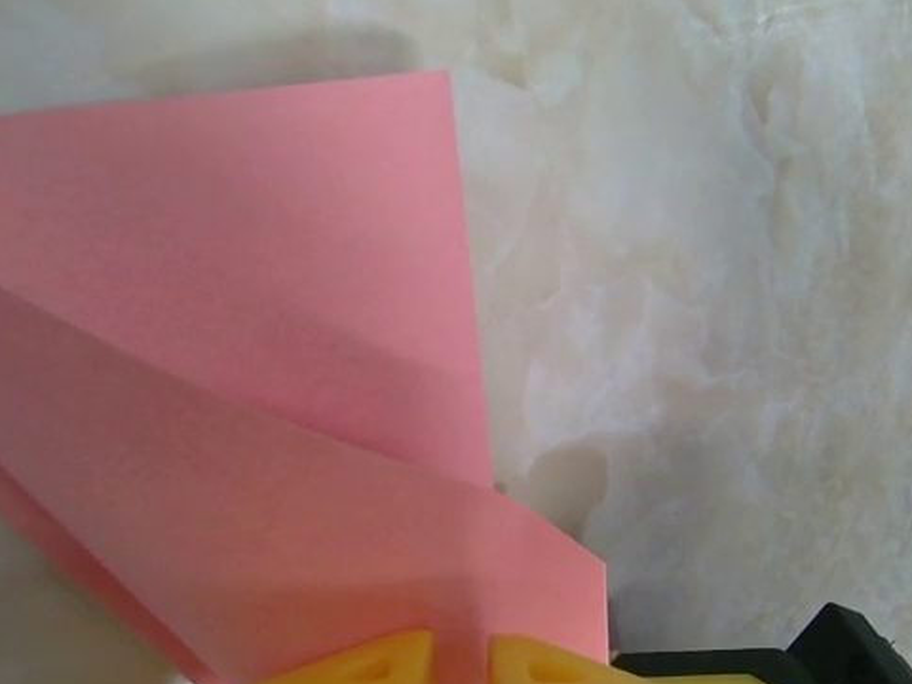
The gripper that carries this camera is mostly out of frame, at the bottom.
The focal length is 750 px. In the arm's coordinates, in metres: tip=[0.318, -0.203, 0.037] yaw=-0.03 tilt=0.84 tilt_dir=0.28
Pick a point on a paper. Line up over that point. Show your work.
Paper: at (244, 314)
Going straight down, the gripper lands at: (348, 605)
Offset right in the picture ≈ -0.015 m
Offset up in the picture ≈ 0.045 m
Picture right, in the arm's axes = (cos(yaw), sin(yaw)) = (cos(-0.03), sin(-0.03)) = (1.000, -0.030)
Picture up, in the arm's axes = (-sin(yaw), cos(yaw)) = (0.030, 1.000)
Move = offset right × picture right + offset up × picture up = -0.015 × (1.000, -0.030) + 0.045 × (0.030, 1.000) = (-0.014, 0.045) m
Target = tip + move = (0.318, -0.203) + (-0.014, 0.045) = (0.304, -0.158) m
Length of the move = √((-0.014)² + 0.045²) = 0.047 m
Already lined up (within 0.02 m)? 0.047 ≥ 0.02, so no
